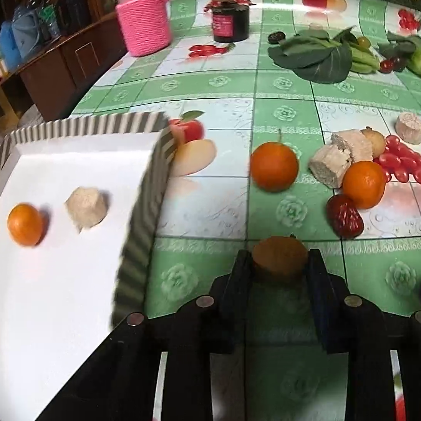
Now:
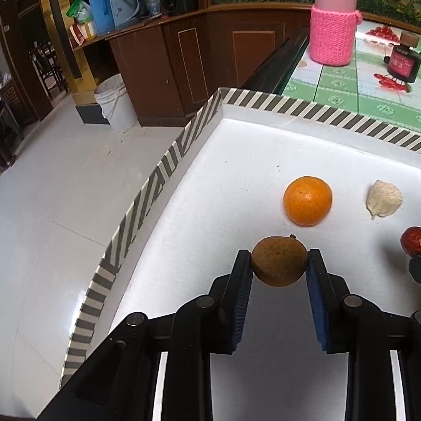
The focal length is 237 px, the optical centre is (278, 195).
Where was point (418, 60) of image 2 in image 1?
[241, 13]
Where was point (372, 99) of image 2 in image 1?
[162, 78]
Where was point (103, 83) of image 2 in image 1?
[24, 115]
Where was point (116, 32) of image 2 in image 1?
[23, 64]
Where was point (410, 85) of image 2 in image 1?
[235, 44]
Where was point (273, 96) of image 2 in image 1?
[30, 128]
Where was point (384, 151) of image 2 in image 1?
[112, 144]
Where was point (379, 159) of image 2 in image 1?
[113, 155]
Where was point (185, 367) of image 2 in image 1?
on the gripper
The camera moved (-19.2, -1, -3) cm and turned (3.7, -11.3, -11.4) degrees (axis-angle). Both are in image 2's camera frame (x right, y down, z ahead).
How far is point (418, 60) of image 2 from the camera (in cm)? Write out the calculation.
Same point in image 1: (241, 13)
Lens distortion: too large to triangulate
Depth ≈ 30.5 cm
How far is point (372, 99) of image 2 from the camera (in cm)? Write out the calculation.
Same point in image 1: (162, 78)
Lens distortion: too large to triangulate
Depth ≈ 29.2 cm
